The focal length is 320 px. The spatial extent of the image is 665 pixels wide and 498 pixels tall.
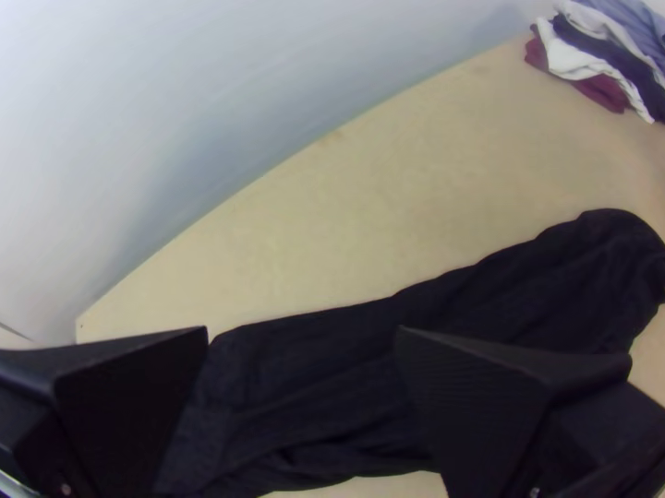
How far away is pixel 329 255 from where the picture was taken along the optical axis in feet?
1.24

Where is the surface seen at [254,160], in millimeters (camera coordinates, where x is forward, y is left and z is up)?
(598, 151, 177)

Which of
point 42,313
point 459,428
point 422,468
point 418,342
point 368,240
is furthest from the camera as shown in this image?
point 42,313

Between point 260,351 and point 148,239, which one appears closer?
point 260,351

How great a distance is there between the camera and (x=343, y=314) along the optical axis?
33.3cm

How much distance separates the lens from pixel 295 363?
12.23 inches

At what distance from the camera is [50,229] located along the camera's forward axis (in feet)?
1.46

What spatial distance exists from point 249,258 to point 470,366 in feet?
1.23

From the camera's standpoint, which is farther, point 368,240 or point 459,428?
point 368,240

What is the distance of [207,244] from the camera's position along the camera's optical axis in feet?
1.47

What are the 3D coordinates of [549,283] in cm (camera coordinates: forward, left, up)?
(27.1, -22.3, -3.4)

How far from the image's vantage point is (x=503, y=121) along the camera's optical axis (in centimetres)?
40.0

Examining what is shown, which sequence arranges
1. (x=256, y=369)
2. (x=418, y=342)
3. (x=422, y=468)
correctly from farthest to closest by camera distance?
(x=256, y=369) → (x=422, y=468) → (x=418, y=342)

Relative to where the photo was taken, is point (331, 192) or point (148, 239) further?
point (148, 239)

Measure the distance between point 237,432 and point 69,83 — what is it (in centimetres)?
53.3

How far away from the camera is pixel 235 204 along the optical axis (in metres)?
0.47

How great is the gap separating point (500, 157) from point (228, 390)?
1.444 ft

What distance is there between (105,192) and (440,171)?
56.1 cm

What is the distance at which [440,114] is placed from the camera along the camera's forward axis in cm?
43.9

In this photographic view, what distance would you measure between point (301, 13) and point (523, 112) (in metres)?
0.39

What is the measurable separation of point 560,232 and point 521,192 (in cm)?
7.8

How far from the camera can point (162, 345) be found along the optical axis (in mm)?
71

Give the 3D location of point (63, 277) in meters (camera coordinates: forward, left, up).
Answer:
(0.531, 0.607, -0.062)
